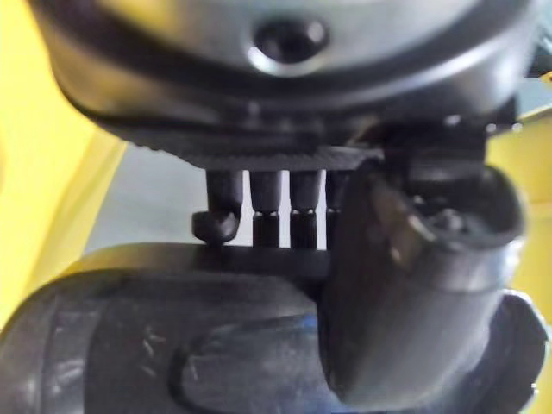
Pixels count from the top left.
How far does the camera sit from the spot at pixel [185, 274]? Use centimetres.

7.9 centimetres

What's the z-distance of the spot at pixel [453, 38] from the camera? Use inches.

1.5 inches

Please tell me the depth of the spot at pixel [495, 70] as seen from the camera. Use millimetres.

40 millimetres

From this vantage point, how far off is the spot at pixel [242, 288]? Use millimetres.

79 millimetres

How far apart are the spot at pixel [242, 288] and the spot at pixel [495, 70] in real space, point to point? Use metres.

0.075 metres

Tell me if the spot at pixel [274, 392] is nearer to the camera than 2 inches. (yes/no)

no

